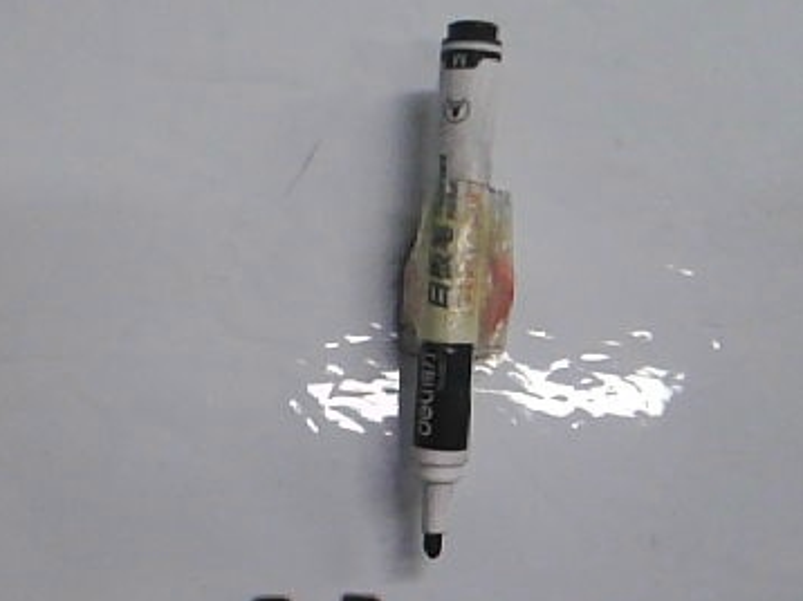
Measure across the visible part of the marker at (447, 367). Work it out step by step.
Physical span ~ 13.4 cm
Opposite edges: (432, 557), (477, 21)
Span in pixels = sqrt((477 - 432)**2 + (557 - 21)**2) = 538 px
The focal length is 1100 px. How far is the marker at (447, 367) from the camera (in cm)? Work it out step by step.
Distance from the camera = focal length * physical span / span in pixels = 1100 * 13.4 / 538 = 27.4 cm
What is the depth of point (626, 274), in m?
0.305
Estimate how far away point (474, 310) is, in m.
0.276
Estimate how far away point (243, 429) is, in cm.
29.8
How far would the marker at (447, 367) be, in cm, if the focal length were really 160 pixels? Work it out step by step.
Distance from the camera = focal length * physical span / span in pixels = 160 * 13.4 / 538 = 4.0 cm
